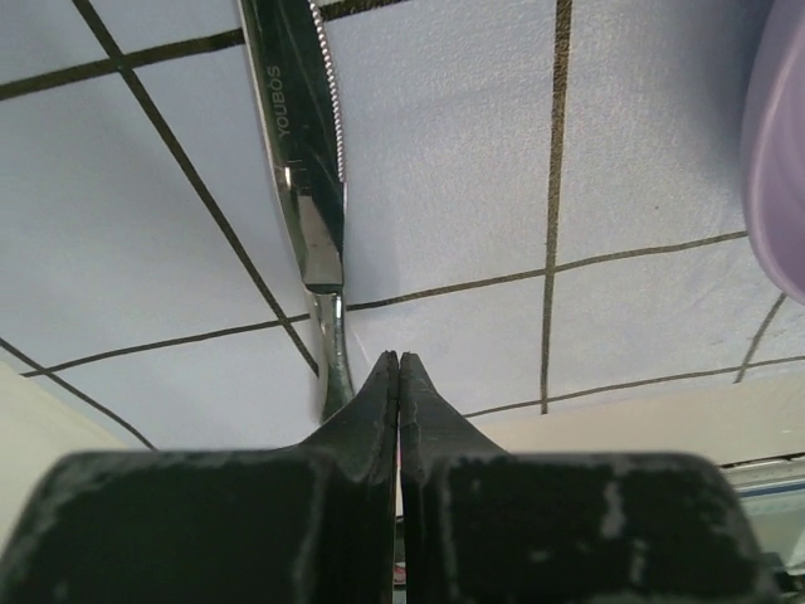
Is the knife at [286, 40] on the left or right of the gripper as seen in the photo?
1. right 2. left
2

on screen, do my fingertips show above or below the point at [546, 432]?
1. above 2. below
1

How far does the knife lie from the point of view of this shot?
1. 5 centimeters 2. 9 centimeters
2

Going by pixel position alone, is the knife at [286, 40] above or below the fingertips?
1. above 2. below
1

